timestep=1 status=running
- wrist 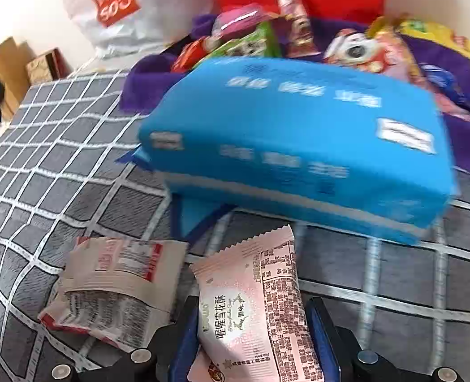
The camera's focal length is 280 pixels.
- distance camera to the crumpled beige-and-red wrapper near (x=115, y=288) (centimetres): 12
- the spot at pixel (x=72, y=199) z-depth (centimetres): 19
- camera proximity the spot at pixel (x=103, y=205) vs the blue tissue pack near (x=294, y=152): blue tissue pack near (x=294, y=152)
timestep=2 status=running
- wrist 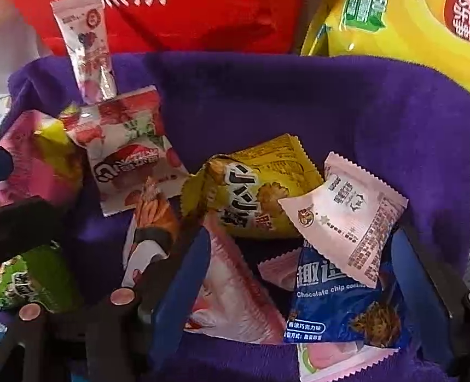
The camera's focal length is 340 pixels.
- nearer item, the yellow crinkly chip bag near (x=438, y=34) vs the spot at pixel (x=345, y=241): spot at pixel (x=345, y=241)
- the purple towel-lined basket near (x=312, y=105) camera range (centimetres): 20
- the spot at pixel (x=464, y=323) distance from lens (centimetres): 6
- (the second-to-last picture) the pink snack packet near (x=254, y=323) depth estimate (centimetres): 9
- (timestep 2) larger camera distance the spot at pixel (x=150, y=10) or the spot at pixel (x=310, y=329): spot at pixel (x=150, y=10)
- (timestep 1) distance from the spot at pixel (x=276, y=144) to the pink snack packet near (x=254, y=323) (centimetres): 7
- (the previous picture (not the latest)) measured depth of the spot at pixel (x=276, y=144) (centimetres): 11
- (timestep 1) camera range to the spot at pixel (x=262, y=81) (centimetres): 14
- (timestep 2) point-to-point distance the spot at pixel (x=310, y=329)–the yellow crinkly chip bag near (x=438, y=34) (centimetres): 19
